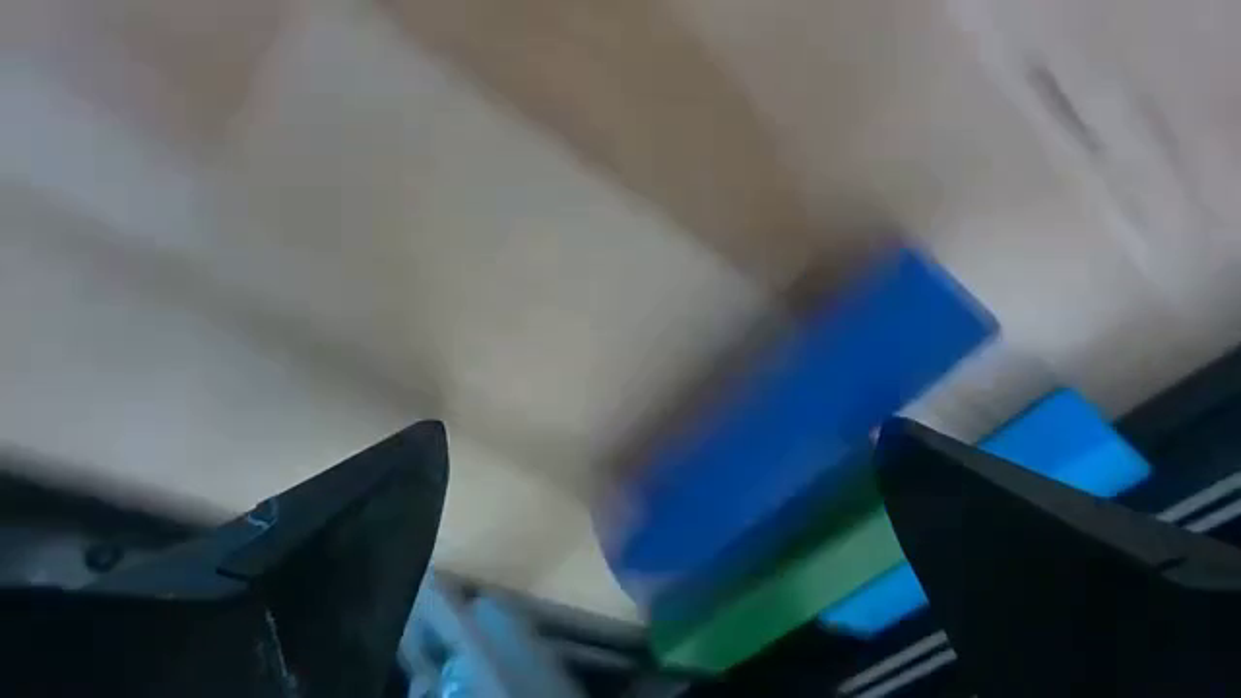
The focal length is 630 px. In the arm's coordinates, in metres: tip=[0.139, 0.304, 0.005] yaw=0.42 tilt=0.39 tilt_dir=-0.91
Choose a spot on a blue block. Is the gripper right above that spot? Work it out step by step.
Blue block: at (795, 437)
Going straight down, the gripper lands at: (665, 396)
Error right in the image ≈ 0.023 m
Error up in the image ≈ -0.003 m
Image right, in the arm's axes = (cos(yaw), sin(yaw)) = (cos(0.42), sin(0.42)) = (0.913, 0.408)
Image up, in the arm's axes = (-sin(yaw), cos(yaw)) = (-0.408, 0.913)
Move = error right · image right + error up · image up = 0.023 · (0.913, 0.408) + (-0.003) · (-0.408, 0.913) = (0.022, 0.007) m
Goal = tip + move = (0.139, 0.304) + (0.022, 0.007) = (0.161, 0.311) m
Length of the move = √(0.022² + 0.007²) = 0.023 m
Lined up (within 0.02 m)? 0.023 ≥ 0.02, so no
